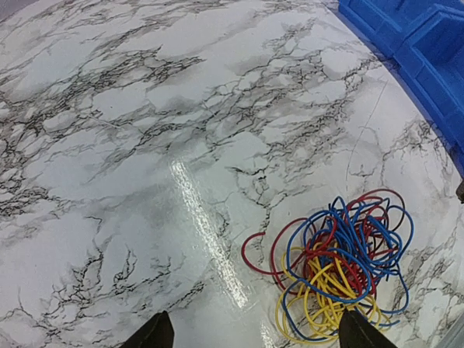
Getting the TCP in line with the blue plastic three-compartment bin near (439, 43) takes 27.9 cm to the right and 17.4 cm up.
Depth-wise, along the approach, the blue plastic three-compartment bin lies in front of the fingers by 29.0 cm.
